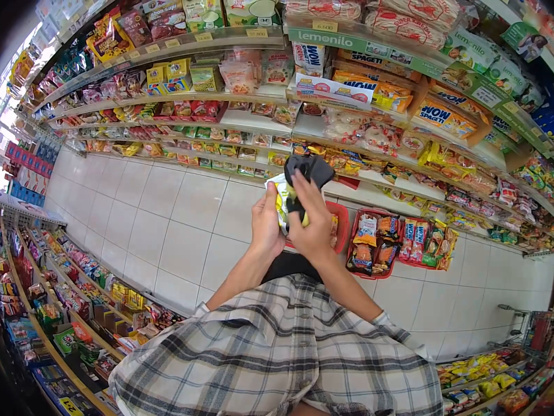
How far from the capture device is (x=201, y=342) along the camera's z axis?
211 mm

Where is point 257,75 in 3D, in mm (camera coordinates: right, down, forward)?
(-70, -439, 610)

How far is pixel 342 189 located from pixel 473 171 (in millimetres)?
779

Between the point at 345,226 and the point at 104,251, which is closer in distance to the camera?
the point at 345,226

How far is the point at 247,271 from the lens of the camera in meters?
0.346

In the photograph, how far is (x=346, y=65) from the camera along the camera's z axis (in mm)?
486

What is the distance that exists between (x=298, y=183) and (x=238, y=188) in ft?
3.687

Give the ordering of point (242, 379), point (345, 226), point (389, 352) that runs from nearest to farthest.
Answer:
point (242, 379)
point (389, 352)
point (345, 226)

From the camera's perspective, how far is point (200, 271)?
1268mm

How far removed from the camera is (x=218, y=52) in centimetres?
55.1

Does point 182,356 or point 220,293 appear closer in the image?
point 182,356

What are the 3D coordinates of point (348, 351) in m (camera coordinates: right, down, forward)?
(0.086, 0.178, 0.209)

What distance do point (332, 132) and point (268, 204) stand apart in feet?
1.649

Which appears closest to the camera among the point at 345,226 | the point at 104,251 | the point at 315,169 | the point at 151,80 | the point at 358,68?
the point at 315,169

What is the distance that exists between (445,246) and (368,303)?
0.875 meters

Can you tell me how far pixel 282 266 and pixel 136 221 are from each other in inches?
55.63

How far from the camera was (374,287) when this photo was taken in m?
1.166

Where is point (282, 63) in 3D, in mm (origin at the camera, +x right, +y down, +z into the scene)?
(10, -461, 569)

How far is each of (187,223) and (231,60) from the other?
1078mm

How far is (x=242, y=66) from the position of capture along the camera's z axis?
0.513 meters

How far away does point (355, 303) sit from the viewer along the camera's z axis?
0.340 metres

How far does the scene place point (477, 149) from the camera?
1.372ft

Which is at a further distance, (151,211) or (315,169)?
(151,211)
